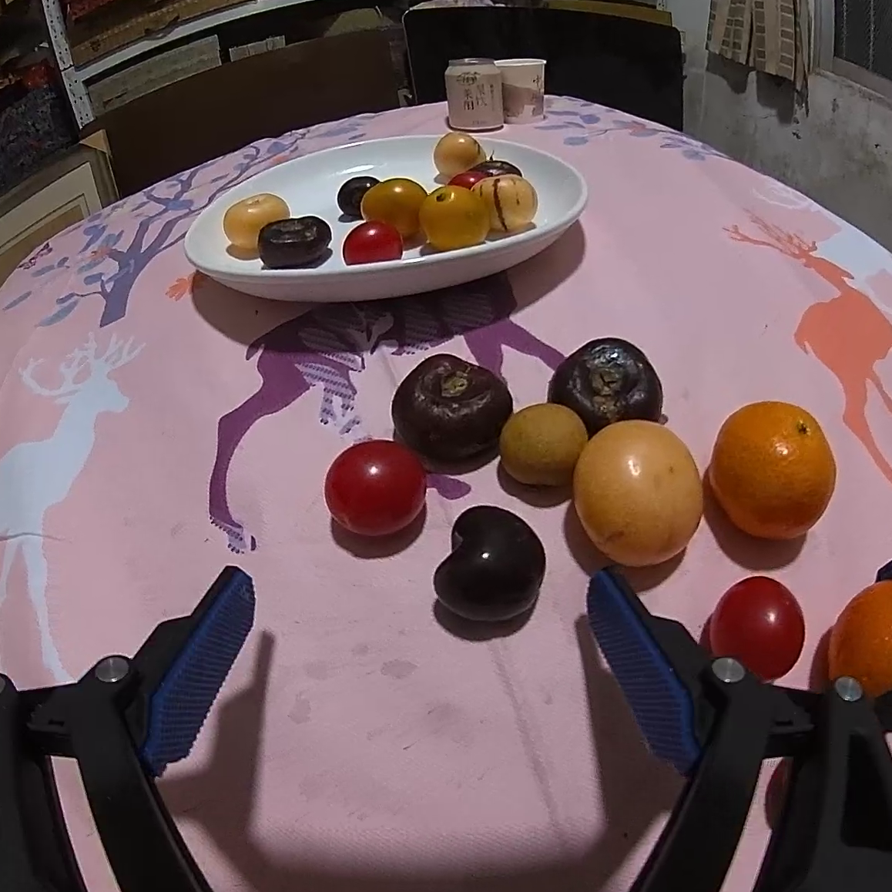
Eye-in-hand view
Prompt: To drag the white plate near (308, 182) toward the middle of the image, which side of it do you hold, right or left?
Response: Right

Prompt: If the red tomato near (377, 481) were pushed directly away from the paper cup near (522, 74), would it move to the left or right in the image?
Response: Left

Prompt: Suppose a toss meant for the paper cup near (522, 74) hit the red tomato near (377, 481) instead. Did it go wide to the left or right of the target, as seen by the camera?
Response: Left

